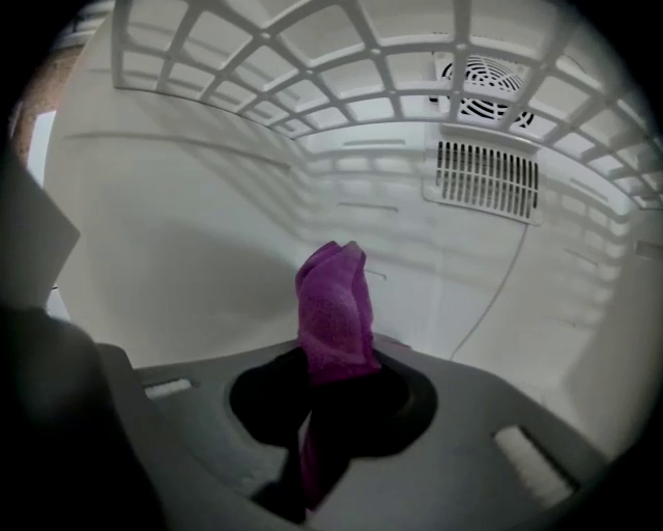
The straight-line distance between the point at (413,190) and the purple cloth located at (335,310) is 4.3 inches.
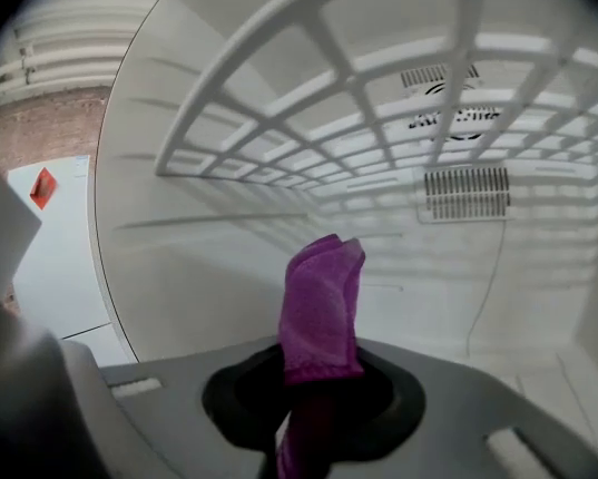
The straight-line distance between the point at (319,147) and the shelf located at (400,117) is 1.8 inches.
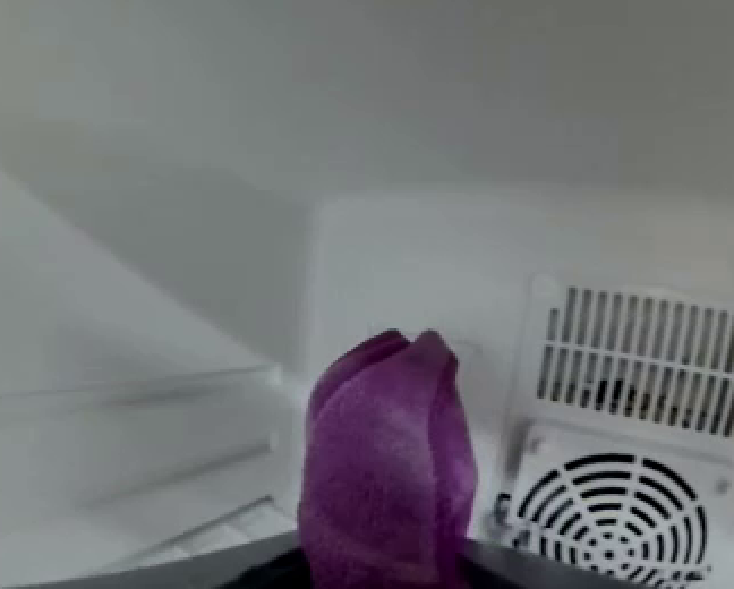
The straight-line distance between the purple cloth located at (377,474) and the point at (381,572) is 1.0 inches.
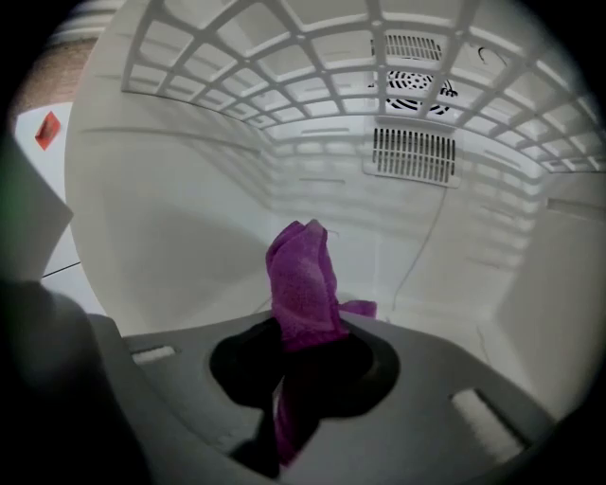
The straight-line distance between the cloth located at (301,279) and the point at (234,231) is 4.5 inches.
